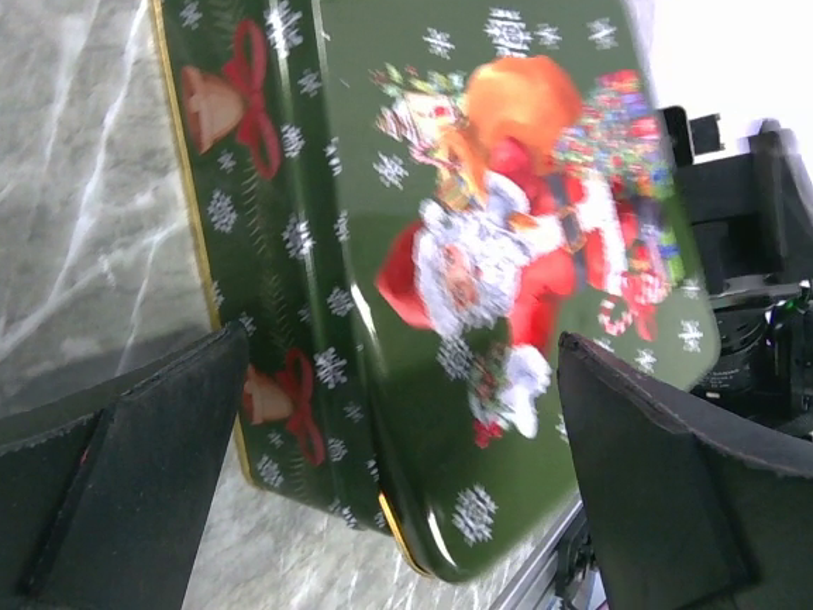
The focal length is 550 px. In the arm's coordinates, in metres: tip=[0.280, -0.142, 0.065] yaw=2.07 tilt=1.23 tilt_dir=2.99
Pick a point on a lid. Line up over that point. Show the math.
Lid: pixel (523, 244)
Going straight down, the gripper lands at: (400, 340)
Error right in the picture ≈ 0.044 m
Error up in the picture ≈ 0.027 m
Picture right, in the arm's axes = (cos(yaw), sin(yaw)) = (cos(2.07), sin(2.07)) = (-0.479, 0.878)
Picture up, in the arm's axes = (-sin(yaw), cos(yaw)) = (-0.878, -0.479)
Move = error right × picture right + error up × picture up = 0.044 × (-0.479, 0.878) + 0.027 × (-0.878, -0.479) = (-0.045, 0.026) m
Target = tip + move = (0.280, -0.142) + (-0.045, 0.026) = (0.235, -0.116) m
Distance to move = √((-0.045)² + 0.026²) = 0.052 m
Already lined up (within 0.02 m)? 0.052 ≥ 0.02, so no
